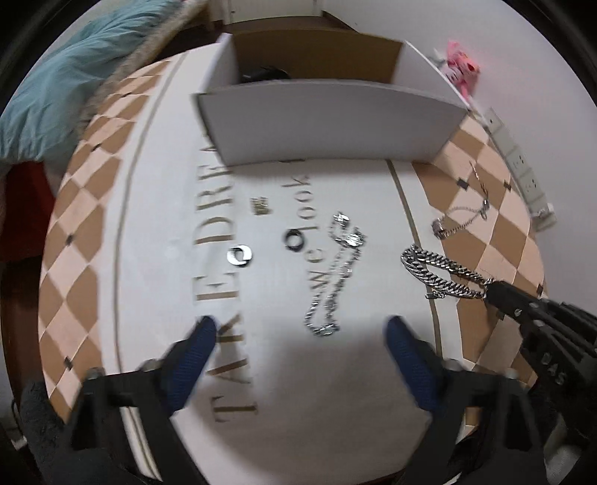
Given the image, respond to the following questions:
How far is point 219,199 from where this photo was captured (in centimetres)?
15.2

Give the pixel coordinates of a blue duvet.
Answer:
(75, 75)

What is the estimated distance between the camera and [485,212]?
15.9 centimetres

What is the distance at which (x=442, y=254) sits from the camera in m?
0.145

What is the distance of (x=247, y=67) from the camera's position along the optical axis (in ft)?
0.546

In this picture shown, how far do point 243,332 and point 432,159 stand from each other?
0.201 meters

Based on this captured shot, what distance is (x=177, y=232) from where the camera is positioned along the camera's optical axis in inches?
5.66

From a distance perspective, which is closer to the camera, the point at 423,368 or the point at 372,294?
the point at 423,368

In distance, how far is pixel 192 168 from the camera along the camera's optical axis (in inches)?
6.31

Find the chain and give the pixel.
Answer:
(440, 272)

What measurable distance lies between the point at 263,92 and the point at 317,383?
0.547 ft

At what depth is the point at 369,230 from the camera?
0.149 meters

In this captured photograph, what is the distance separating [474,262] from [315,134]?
0.511 feet

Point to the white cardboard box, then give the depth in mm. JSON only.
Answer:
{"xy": [328, 123], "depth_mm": 129}

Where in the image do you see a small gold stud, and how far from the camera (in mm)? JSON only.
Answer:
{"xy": [261, 205], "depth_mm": 151}

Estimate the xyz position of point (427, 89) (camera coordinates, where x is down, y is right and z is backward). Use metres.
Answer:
(-0.145, 0.112, -0.140)

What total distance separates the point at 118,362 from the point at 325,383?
148mm

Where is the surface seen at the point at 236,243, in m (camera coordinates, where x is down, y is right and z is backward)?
(-0.006, -0.041, -0.143)

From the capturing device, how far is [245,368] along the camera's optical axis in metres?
0.120

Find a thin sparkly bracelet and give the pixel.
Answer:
(335, 276)

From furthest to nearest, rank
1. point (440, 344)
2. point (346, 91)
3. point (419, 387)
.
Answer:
point (440, 344)
point (346, 91)
point (419, 387)

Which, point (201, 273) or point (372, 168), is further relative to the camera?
point (372, 168)
